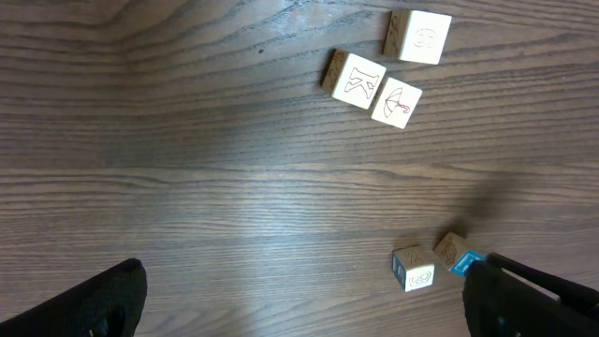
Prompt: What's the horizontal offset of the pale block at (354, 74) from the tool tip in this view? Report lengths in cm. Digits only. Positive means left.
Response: -3.5

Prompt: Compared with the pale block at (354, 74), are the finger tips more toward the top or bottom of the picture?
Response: bottom

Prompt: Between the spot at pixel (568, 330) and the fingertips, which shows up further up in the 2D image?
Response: the fingertips

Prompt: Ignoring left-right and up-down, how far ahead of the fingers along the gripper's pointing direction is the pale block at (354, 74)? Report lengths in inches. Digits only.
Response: 5.3

